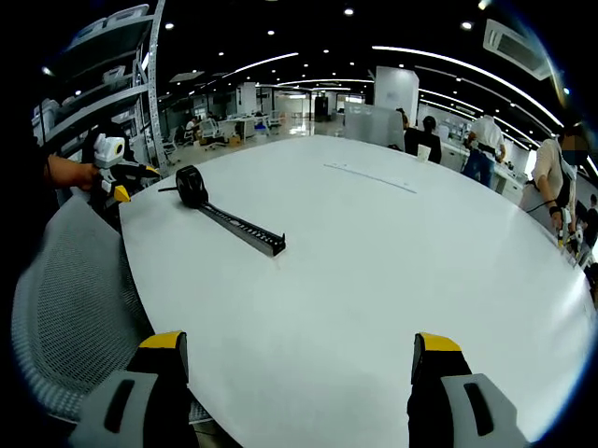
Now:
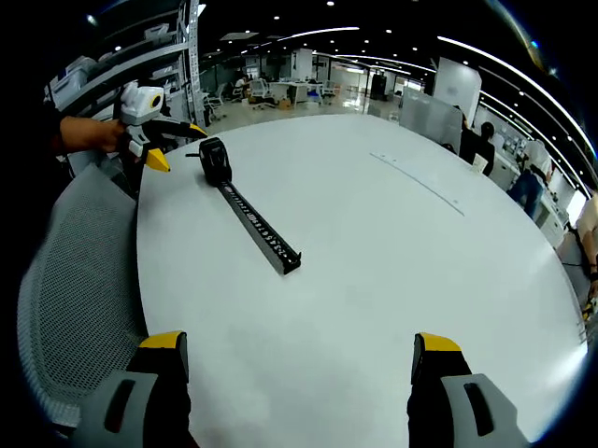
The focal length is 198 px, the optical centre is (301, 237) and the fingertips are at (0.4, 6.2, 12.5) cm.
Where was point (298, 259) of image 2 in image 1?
[282, 240]
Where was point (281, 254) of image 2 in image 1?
[268, 240]
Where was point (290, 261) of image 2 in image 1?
[276, 244]
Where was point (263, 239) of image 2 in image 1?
[250, 234]
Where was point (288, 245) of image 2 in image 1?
[271, 233]
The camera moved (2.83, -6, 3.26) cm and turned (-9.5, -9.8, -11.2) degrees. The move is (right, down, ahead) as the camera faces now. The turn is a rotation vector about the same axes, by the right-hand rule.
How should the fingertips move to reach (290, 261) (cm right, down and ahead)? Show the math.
Same point in image 1: (276, 244)
Lens distortion: small
Corrected for the turn = (276, 244) rotated by (9.5, 9.8, 11.2) degrees = (312, 210)
Disparity in y = 210 - 261 = -51 px
Pixels from centre = 210 - 237 = -27 px
Depth = (focal length * move down - pixels from centre * move ahead) / disparity = (198 * (-6) - (-27) * 3.26) / (-51) = (-1188 - (-88.02)) / (-51) = -1099.98 / (-51) = 21.6 cm
Right of the camera = (x - centre x) * depth / focal length = (290 - 301) * 21.6 / 198 = -1.2 cm
Down from the camera = (y - centre y) * depth / focal length = (261 - 237) * 21.6 / 198 = 2.6 cm
From the fingertips = (right, down, depth) - fingertips = (-1.2, 2.6, 21.6) - (0.4, 6.2, 12.5) = (-1.6, -3.6, 9.1) cm
Is that point where the fingertips would close? no
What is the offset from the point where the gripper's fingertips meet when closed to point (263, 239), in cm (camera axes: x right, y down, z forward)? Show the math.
Same point in image 1: (250, 234)
Lens distortion: small
Corrected for the turn = (250, 234) rotated by (9.5, 9.8, 11.2) degrees = (289, 195)
Disparity in y = 195 - 239 = -44 px
Pixels from centre = 195 - 237 = -42 px
Depth = (focal length * move down - pixels from centre * move ahead) / disparity = (198 * (-6) - (-42) * 3.26) / (-44) = (-1188 - (-136.92)) / (-44) = -1051.08 / (-44) = 23.9 cm
Right of the camera = (x - centre x) * depth / focal length = (263 - 301) * 23.9 / 198 = -4.6 cm
Down from the camera = (y - centre y) * depth / focal length = (239 - 237) * 23.9 / 198 = 0.2 cm
From the fingertips = (right, down, depth) - fingertips = (-4.6, 0.2, 23.9) - (0.4, 6.2, 12.5) = (-5.0, -6.0, 11.4) cm
Is that point where the fingertips would close? no
